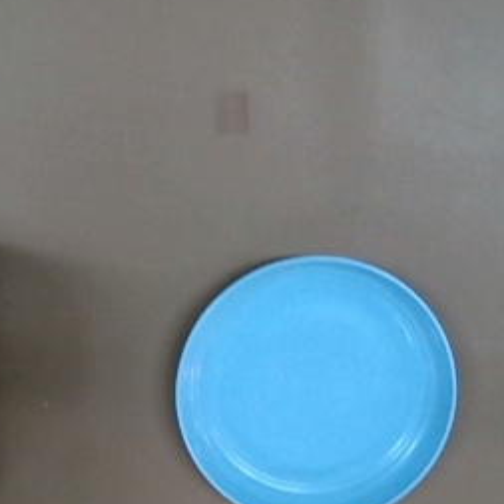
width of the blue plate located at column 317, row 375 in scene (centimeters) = 19.9
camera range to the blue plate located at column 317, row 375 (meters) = 0.561
